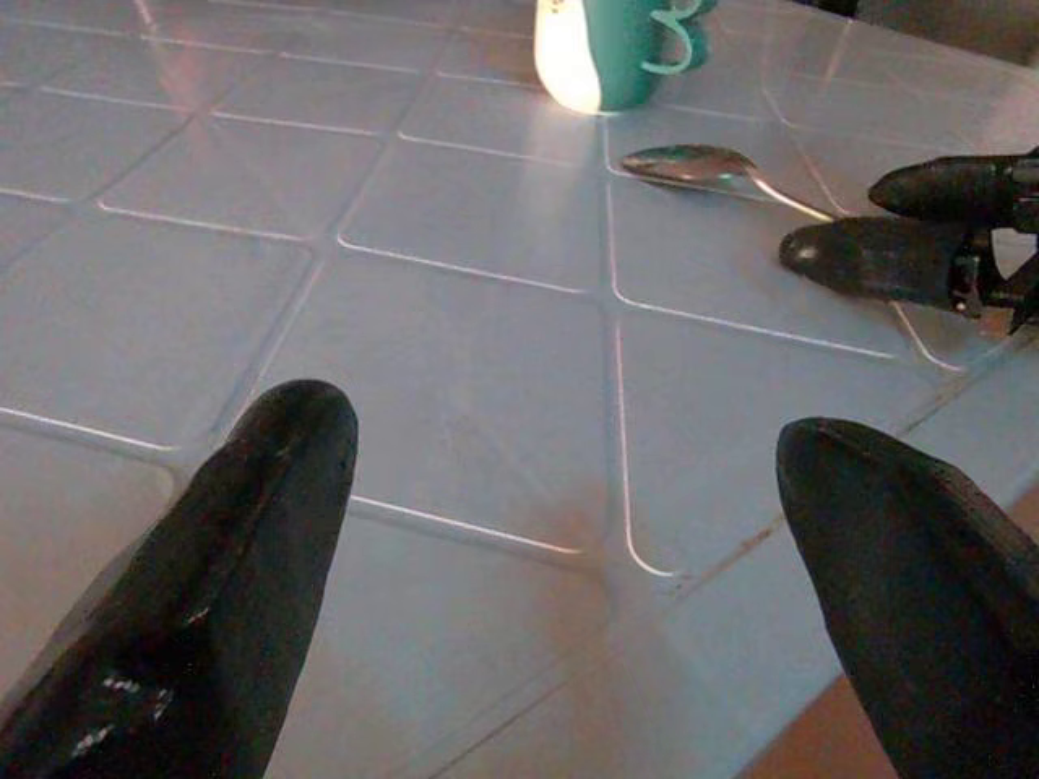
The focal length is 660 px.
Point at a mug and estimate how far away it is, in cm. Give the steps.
Location: (601, 57)
Endpoints: (534, 56), (707, 56)
Size in pixels = 707 - 534 = 173 px
True size ≈ 9.3 cm
Distance from the camera = focal length * true size / size in pixels = 660 * 9.3 / 173 = 35.5 cm
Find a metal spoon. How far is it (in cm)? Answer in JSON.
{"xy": [687, 166], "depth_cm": 30.0}
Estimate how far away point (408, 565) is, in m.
0.15
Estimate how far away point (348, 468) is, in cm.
9.5
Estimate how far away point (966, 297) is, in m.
0.22
